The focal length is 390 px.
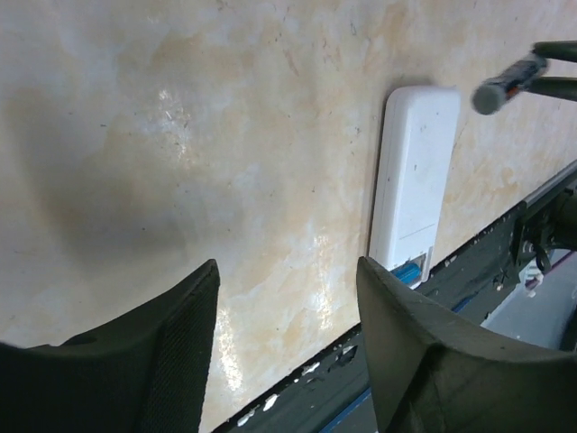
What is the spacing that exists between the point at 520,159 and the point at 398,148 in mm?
221

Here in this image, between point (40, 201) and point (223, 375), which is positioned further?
point (223, 375)

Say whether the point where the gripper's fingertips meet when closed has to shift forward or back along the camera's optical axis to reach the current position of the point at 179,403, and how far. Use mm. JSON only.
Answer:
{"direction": "back", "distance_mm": 57}

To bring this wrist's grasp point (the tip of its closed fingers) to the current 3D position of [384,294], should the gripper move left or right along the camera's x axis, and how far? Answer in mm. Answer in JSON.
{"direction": "right", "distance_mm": 26}

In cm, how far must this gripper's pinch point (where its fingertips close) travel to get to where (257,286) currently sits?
4.4

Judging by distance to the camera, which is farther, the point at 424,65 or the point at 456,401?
the point at 424,65

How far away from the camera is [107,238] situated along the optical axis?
134 mm

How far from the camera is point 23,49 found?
0.340ft

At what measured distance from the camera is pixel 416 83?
0.719 feet

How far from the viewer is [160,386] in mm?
79

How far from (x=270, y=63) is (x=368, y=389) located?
24.5 cm

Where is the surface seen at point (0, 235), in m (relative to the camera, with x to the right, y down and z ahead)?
(-0.084, 0.006, 0.113)

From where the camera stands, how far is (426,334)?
3.06 inches

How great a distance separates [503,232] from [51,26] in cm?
39.5

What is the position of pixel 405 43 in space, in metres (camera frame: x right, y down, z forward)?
(0.061, -0.090, 0.203)

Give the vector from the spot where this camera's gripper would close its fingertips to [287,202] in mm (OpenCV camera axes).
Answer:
(-1, -26, 34)

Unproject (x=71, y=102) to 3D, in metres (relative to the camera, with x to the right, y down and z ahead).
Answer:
(-0.064, -0.034, 0.114)

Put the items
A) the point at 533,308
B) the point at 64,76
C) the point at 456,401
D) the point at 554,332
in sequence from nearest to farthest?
the point at 456,401 < the point at 64,76 < the point at 533,308 < the point at 554,332

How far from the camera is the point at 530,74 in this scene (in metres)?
0.139

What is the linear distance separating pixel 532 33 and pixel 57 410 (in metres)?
0.365

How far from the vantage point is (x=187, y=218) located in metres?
0.152

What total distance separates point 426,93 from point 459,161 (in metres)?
0.100

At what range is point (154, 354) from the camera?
0.245 ft

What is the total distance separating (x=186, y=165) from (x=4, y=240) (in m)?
0.061

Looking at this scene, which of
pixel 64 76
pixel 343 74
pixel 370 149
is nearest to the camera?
pixel 64 76

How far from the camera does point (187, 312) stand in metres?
0.099

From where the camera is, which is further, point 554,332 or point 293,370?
point 554,332
